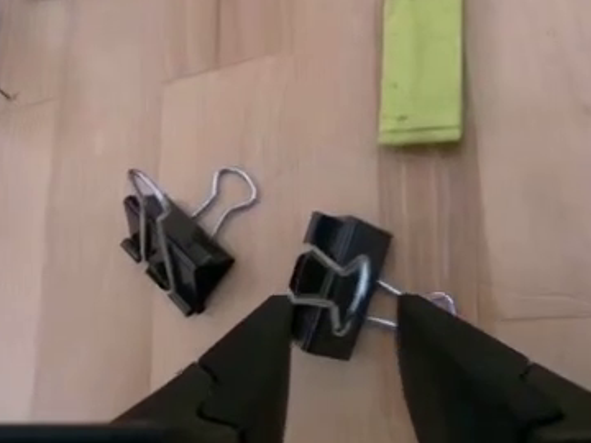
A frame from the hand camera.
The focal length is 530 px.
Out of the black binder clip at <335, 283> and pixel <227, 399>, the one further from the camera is the black binder clip at <335, 283>.
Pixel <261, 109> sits 15.5 cm from the camera.
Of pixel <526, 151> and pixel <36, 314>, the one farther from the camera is pixel <36, 314>.
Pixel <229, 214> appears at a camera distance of 15.3 cm.
